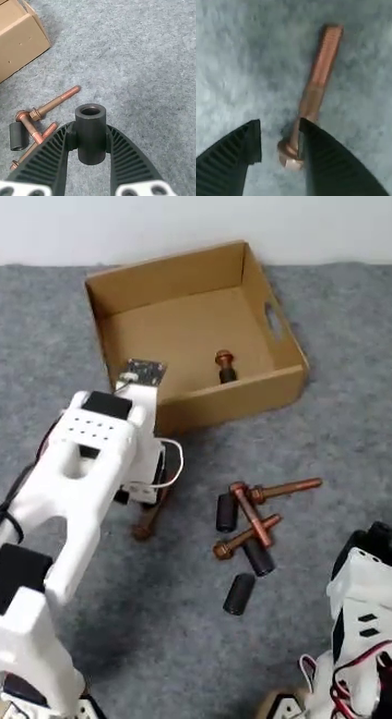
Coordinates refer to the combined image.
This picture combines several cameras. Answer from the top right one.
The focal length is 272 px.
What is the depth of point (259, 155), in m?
0.120
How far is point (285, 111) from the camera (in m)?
0.147
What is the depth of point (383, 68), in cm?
13.8
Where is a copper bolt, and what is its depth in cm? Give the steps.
Pixel: (317, 81)
Endpoints: (286, 166), (331, 25)
Size in the image = sqrt((331 - 286)**2 + (166 - 25)**2) = 148 px
Physical size ~ 7.5 cm
Depth = focal length * physical size / size in the image = 272 * 7.5 / 148 = 13.8 cm
